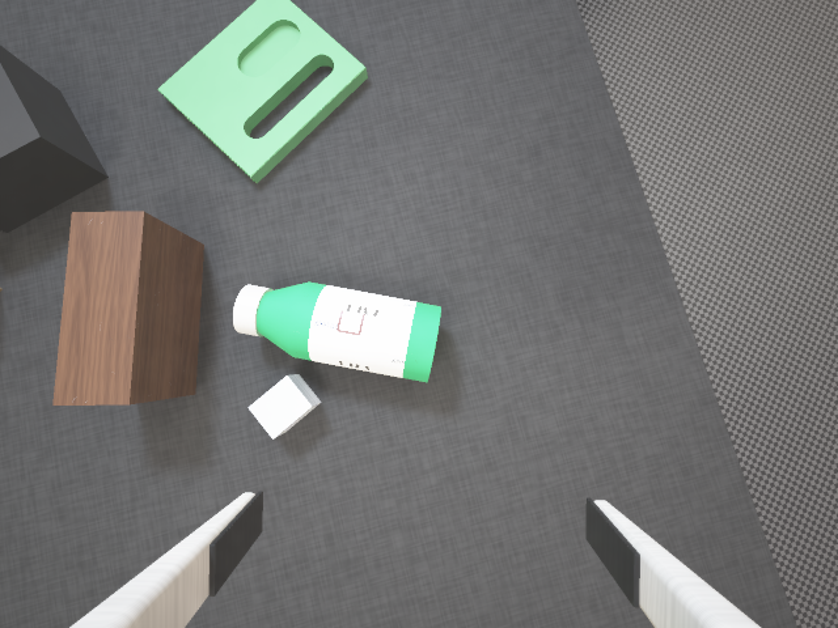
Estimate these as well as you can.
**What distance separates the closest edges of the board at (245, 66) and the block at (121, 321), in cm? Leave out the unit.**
5.5

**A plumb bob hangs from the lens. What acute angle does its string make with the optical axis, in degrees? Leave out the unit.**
7

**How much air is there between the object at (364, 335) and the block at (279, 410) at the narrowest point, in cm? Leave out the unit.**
1.1

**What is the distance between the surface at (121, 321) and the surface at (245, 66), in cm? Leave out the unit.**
19.7

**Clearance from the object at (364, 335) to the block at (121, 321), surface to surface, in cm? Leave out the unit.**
3.7

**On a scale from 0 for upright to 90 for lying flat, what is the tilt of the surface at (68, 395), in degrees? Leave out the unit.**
90

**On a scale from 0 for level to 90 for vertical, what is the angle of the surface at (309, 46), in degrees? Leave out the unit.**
0

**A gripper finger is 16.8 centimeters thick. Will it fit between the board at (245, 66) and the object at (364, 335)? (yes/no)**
no

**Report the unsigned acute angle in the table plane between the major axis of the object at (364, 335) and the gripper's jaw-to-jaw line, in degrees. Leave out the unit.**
10

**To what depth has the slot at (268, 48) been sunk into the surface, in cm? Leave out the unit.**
0.5

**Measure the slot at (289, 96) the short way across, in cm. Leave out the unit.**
1.7

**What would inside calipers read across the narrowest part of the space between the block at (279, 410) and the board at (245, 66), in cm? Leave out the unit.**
13.5

